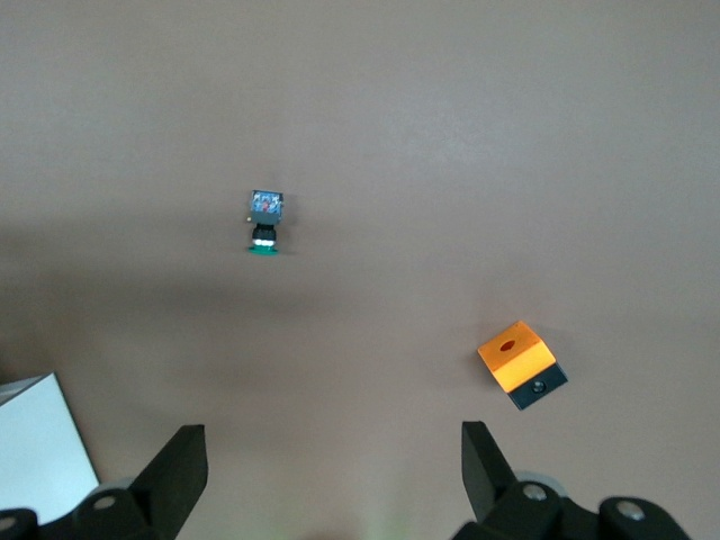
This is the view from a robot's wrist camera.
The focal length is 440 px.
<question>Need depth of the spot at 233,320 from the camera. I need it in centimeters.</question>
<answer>About 58.7 cm.</answer>
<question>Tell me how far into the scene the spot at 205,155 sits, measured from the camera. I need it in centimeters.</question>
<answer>About 53.9 cm.</answer>
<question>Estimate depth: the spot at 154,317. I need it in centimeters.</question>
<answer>About 58.6 cm.</answer>
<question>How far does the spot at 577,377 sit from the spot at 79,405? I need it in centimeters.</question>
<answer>About 70.7 cm.</answer>
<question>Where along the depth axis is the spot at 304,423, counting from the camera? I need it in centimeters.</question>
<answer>About 62.3 cm.</answer>
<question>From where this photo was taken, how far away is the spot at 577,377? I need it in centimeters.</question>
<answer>About 60.6 cm.</answer>
